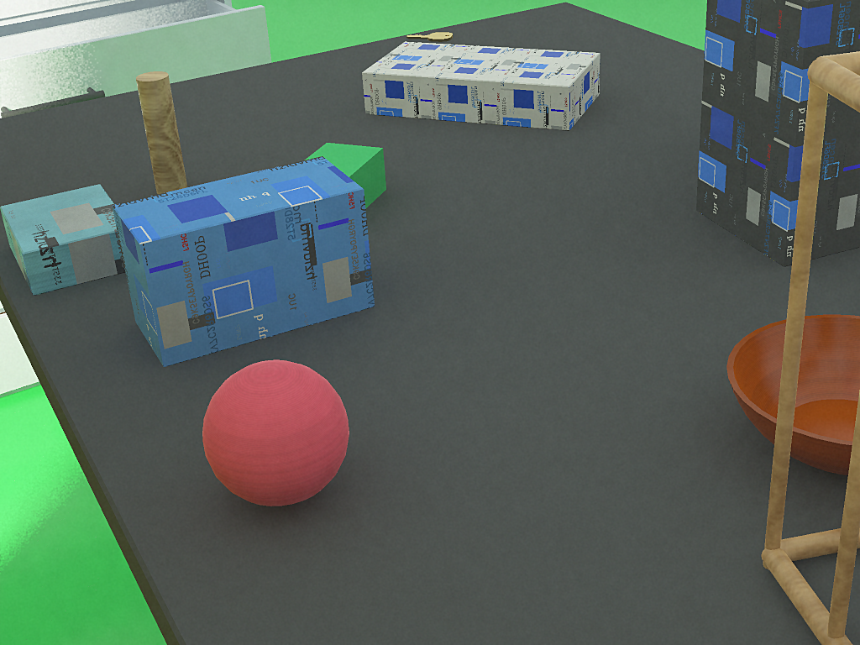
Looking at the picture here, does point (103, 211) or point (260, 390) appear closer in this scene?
point (260, 390)

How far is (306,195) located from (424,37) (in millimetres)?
581

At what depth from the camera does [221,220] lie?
658mm

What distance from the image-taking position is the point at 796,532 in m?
0.522

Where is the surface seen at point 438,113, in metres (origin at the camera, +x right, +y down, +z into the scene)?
(0.007, -0.174, 1.003)

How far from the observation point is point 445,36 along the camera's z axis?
1213 mm

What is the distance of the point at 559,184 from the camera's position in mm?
872

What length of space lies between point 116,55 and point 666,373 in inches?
47.64

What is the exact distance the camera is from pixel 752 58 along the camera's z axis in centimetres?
71.8

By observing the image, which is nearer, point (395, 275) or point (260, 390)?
point (260, 390)

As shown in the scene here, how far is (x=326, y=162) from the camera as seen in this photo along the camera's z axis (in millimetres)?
725

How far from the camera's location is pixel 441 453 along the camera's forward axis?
1.930 ft

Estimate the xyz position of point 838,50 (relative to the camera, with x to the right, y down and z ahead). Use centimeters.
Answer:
(23.1, -15.4, 68.1)

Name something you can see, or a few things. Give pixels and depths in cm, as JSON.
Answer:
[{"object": "ball", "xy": [275, 432], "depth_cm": 52.0}, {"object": "box", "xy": [64, 238], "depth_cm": 76.5}]

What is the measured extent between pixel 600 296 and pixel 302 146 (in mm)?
348

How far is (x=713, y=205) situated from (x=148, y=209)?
1.200 ft

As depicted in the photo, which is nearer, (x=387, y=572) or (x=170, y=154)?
(x=387, y=572)

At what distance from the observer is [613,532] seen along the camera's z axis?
52.9cm
